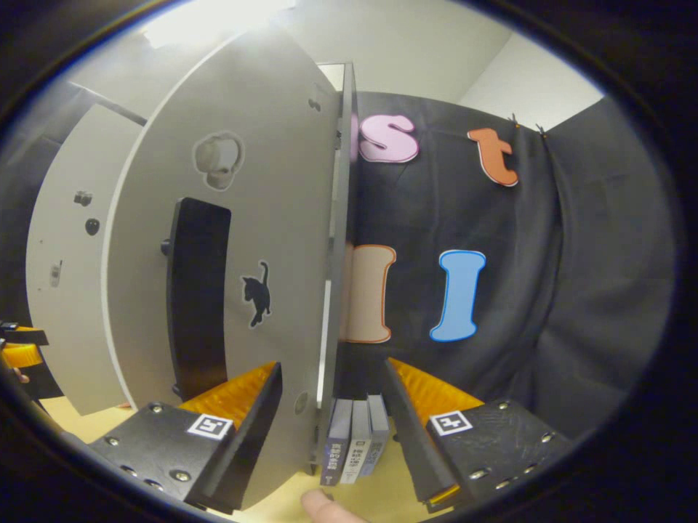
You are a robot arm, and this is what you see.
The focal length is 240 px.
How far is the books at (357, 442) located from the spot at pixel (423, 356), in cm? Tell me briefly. Roughly 42.0 cm in a straight line.
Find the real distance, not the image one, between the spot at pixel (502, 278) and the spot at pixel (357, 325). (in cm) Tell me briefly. 49.6 cm or so.
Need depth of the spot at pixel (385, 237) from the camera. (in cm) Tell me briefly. Roughly 65.1 cm.
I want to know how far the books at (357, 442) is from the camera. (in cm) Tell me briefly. About 30.3 cm from the camera.
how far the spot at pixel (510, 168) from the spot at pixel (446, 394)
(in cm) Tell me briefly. Approximately 87.4 cm.
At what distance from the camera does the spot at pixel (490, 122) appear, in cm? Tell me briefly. It's roughly 63.3 cm from the lens.
